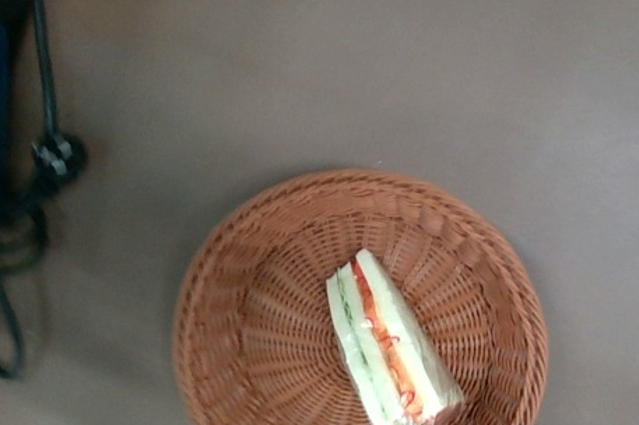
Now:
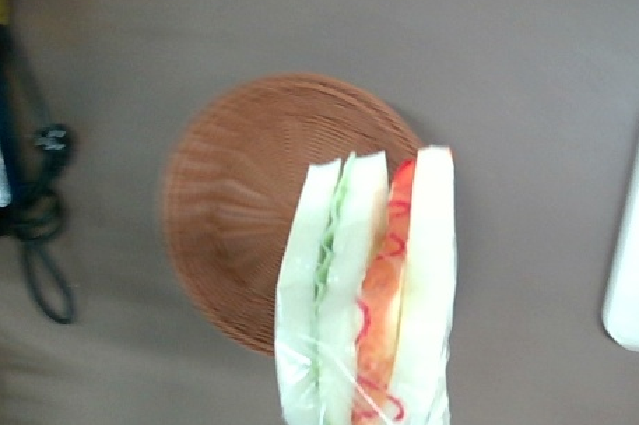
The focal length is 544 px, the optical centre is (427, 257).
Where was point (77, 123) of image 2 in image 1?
[93, 138]
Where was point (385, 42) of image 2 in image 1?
[518, 157]
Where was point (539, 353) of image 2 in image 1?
out of view
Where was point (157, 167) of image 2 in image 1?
[184, 221]
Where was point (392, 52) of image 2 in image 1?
[523, 171]
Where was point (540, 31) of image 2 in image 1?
out of view
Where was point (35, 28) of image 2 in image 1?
[73, 5]
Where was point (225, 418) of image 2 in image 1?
out of view
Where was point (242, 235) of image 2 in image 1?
[271, 336]
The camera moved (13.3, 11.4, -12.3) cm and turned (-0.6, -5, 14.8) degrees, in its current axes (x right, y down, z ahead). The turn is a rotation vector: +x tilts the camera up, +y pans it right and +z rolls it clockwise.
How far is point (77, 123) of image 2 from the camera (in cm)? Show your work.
Match in image 1: (93, 138)
Lens distortion: small
Without the rotation = (93, 138) rotated by (0.6, 5, -14.8) degrees = (136, 217)
Parallax in y = 217 - 123 = 94 px
Pixels from centre = 217 - 257 = -40 px
Depth = (focal length × move down - pixels from centre × move ahead) / parallax = (544 × 11.4 - (-40) × (-12.3)) / 94 = (6201.6 - 492) / 94 = 5709.6 / 94 = 60.7 cm
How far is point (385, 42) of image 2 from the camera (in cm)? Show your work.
Match in image 1: (518, 157)
Lens distortion: small
Without the rotation = (518, 157) rotated by (0.6, 5, -14.8) degrees = (537, 123)
Parallax in x = 537 - 385 = 152 px
Pixels from centre = 537 - 427 = 110 px
Depth = (focal length × move right - pixels from centre × move ahead) / parallax = (544 × 13.3 - 110 × (-12.3)) / 152 = (7235.2 - (-1353)) / 152 = 8588.2 / 152 = 56.5 cm
